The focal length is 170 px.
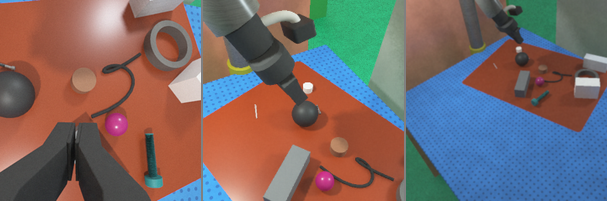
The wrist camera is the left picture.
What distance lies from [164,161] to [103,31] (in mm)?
281

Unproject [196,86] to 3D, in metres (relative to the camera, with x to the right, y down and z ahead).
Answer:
(0.170, -0.024, 0.317)

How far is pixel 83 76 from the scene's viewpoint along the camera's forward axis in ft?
0.947

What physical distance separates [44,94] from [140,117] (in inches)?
7.23

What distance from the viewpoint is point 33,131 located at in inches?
10.79

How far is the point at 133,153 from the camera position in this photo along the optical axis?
32.4 centimetres

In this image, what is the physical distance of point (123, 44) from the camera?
0.348 metres

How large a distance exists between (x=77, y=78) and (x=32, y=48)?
9.6 centimetres

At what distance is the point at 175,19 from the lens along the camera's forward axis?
399 mm

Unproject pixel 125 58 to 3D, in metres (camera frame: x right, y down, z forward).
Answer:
(0.050, -0.083, 0.345)

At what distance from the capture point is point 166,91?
0.366 metres

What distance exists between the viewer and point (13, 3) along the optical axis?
29.1 cm

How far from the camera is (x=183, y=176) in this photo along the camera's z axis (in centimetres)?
35.1

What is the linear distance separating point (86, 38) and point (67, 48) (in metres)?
0.043

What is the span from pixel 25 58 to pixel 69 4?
0.438ft

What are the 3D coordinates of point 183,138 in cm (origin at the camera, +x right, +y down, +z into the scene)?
(17.0, 7.8, 36.3)

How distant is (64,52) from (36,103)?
10.2 centimetres

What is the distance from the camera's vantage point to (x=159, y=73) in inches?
14.40
